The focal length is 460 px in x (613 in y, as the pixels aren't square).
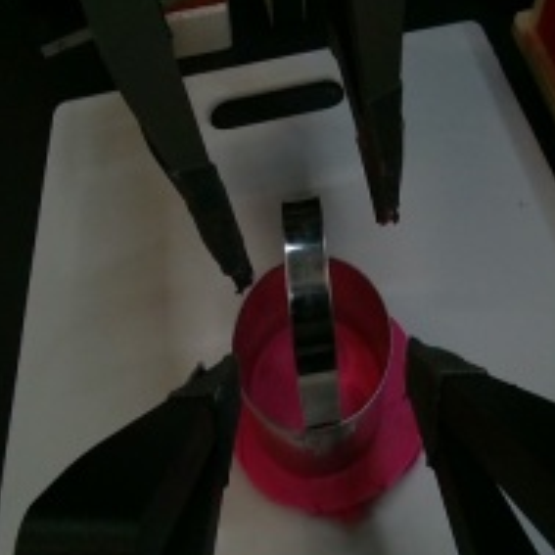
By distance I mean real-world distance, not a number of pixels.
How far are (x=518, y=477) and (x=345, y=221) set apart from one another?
0.566ft

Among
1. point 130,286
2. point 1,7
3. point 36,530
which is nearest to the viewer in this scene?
point 36,530

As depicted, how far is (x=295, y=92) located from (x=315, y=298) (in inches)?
7.25

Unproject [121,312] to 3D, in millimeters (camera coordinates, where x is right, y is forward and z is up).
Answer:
(-77, 230, -13)

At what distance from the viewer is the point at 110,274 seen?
241 mm

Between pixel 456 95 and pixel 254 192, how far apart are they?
13.5cm

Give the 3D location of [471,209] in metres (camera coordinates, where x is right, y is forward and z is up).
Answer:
(0.104, 0.243, 0.027)

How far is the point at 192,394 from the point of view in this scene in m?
0.11

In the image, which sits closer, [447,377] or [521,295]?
[447,377]

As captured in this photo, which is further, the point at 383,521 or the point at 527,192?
the point at 527,192

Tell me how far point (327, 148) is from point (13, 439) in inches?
7.66

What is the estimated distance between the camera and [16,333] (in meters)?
0.23

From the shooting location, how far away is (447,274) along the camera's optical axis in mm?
226

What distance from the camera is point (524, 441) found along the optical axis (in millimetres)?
81

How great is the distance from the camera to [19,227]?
26.1 centimetres

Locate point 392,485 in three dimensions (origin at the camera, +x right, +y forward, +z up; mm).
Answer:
(47, 181, -63)

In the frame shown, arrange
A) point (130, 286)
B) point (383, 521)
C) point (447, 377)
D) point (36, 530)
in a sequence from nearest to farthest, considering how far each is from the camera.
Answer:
point (36, 530), point (447, 377), point (383, 521), point (130, 286)

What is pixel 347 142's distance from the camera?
27.3cm

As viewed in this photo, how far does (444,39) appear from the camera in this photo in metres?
0.31

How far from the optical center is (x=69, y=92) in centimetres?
31.2

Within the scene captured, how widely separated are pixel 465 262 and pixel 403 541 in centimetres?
11.0

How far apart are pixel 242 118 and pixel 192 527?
0.697 ft

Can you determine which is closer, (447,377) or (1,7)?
(447,377)
